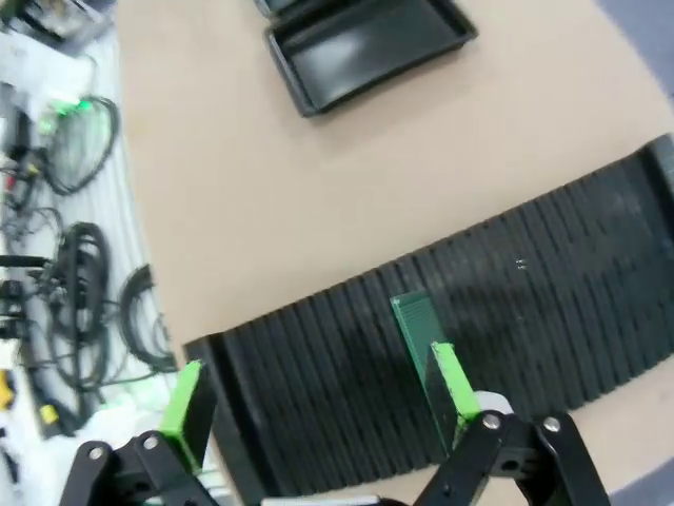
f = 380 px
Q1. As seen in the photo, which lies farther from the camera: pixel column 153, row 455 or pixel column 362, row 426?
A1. I think pixel column 362, row 426.

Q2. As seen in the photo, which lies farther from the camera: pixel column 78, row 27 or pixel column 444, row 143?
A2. I think pixel column 78, row 27.

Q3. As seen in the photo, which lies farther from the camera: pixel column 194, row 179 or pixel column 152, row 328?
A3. I think pixel column 152, row 328.

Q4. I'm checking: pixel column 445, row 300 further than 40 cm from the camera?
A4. no

